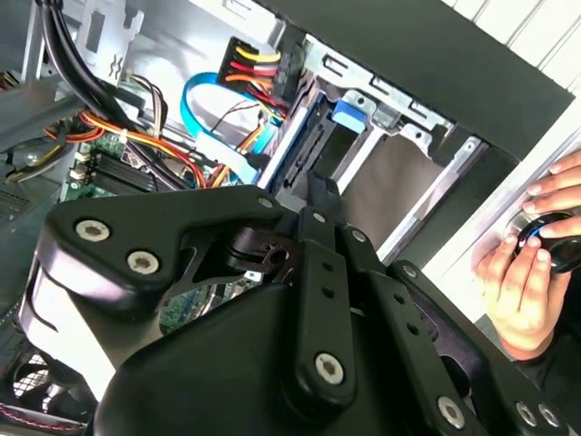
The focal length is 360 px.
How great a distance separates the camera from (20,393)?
1.051 feet

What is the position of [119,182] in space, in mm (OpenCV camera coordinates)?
(-164, -33, 344)

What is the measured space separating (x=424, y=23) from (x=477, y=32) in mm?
23

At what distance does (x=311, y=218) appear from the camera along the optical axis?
0.122 metres

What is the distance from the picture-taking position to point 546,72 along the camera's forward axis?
31.6 centimetres

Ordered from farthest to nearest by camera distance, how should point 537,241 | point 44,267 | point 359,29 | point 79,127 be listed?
point 537,241
point 79,127
point 359,29
point 44,267

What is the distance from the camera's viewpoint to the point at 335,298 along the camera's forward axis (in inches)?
3.28

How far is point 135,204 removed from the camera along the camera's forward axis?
3.33 inches

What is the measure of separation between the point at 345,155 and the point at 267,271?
0.101 metres

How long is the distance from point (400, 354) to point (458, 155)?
5.22 inches

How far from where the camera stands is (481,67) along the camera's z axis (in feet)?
0.500

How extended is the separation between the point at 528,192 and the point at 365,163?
18.1 centimetres

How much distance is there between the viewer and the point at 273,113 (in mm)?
231

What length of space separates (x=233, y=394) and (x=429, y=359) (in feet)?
0.144

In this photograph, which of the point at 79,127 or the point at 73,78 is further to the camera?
the point at 79,127

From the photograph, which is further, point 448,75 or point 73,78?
point 73,78

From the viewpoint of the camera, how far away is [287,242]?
11.4cm

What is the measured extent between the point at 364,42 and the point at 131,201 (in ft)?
0.375

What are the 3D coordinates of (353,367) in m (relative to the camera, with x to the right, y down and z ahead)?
(0.012, 0.028, 0.067)

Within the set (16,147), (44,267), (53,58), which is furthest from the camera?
(16,147)

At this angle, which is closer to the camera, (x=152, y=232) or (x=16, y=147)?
(x=152, y=232)

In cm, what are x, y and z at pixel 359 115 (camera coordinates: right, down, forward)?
(3.4, -4.9, 17.6)

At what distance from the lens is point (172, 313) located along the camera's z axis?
1.440 feet
